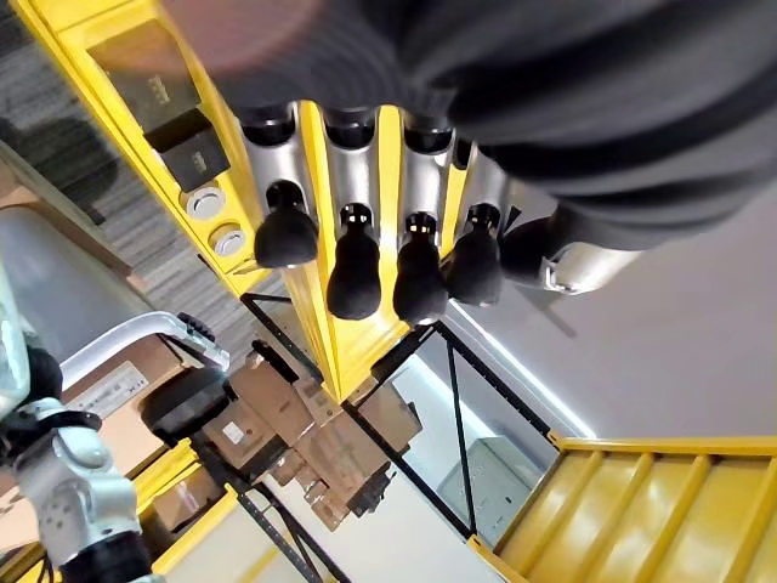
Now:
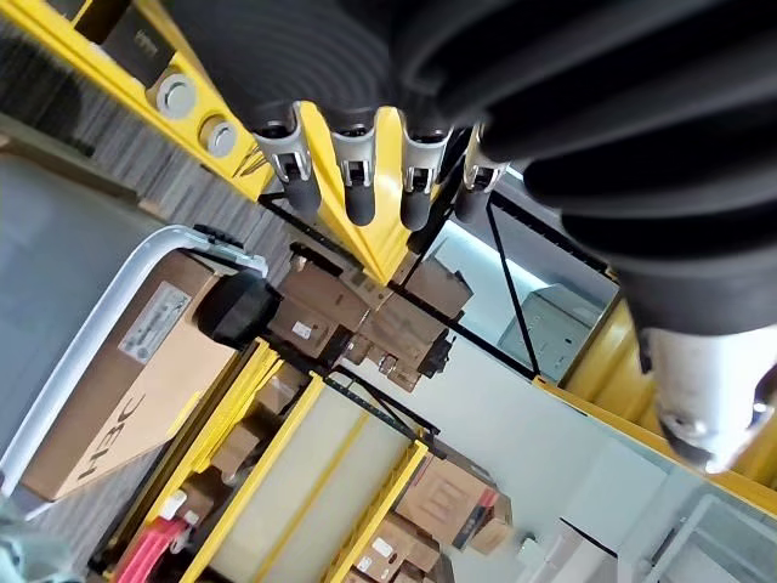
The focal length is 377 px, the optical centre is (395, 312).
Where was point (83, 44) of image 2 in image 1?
[144, 146]
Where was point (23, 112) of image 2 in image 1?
[57, 176]
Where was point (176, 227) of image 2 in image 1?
[165, 314]
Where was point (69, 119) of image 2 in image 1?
[96, 191]
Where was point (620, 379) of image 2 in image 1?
[554, 554]
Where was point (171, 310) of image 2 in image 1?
[123, 391]
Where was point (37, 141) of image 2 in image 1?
[61, 205]
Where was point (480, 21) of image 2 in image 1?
moved
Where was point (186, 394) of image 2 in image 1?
hidden
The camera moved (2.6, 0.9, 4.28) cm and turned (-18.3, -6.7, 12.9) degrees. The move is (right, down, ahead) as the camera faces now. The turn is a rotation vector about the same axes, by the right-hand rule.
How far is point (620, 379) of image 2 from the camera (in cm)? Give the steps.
In image 1: (554, 554)
Lens distortion: small
With the camera's turn undone = (554, 554) rotated by (18.3, 6.7, -12.9) degrees = (620, 377)
Disparity in y = 377 − 379 = -2 px, too small to triangulate
Depth ≈ 98.1 cm
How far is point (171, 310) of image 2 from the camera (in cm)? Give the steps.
In image 1: (123, 391)
Lens distortion: small
With the camera's turn undone = (123, 391) rotated by (18.3, 6.7, -12.9) degrees = (202, 317)
Disparity in x = 202 − 171 = 31 px
Pixels from centre = 202 − 395 = -193 px
Depth = (focal length × move right − pixels from centre × move ahead) / disparity = (377 × 2.6 − (-193) × 4.28) / 31 = (980.2 − (-826.04)) / 31 = 1806.24 / 31 = 58.3 cm
